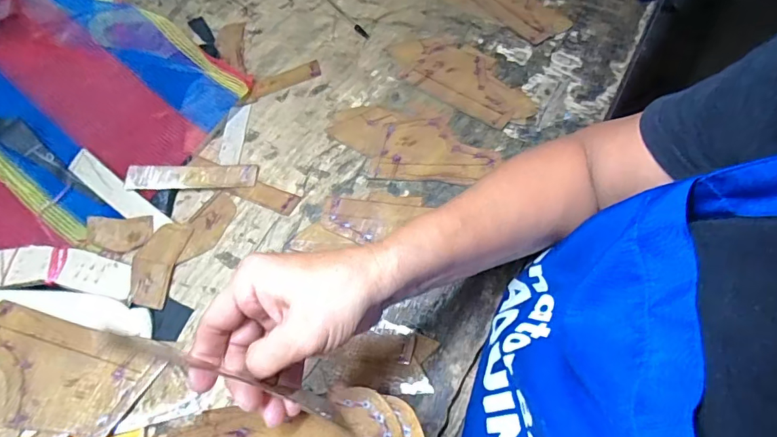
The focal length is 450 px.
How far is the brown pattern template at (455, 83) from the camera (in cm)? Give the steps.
Edges: (402, 42), (531, 117)
Actual size ~ 17.6 cm
Apparent size = sqrt((531 - 402)**2 + (117 - 42)**2) = 149 px
Distance = focal length * actual size / apparent size = 450 * 17.6 / 149 = 53.2 cm
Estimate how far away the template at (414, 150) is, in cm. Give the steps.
Edges: (329, 135), (500, 158)
Actual size ~ 18.7 cm
Apparent size = sqrt((500 - 329)**2 + (158 - 135)**2) = 173 px
Distance = focal length * actual size / apparent size = 450 * 18.7 / 173 = 48.6 cm
